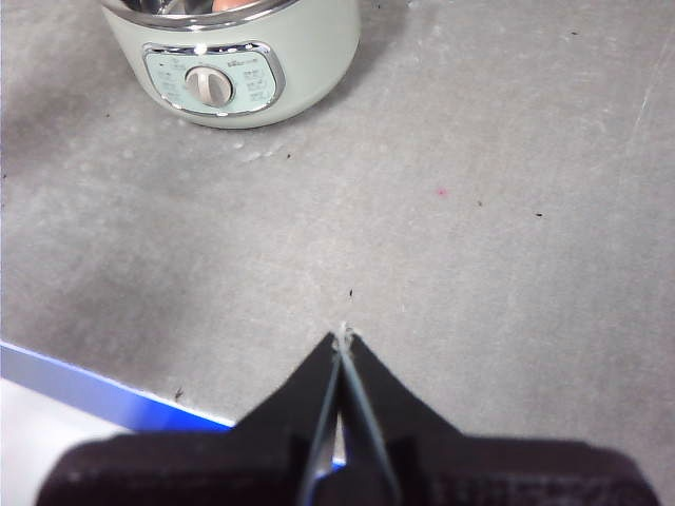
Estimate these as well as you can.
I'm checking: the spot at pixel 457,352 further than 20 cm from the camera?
Yes.
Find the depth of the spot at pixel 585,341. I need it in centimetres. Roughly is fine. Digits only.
38
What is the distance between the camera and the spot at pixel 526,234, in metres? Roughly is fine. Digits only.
0.42
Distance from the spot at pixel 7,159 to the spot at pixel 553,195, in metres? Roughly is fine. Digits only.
0.55
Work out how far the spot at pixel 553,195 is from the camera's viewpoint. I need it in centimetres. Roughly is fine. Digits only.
44
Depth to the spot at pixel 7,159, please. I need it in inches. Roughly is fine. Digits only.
20
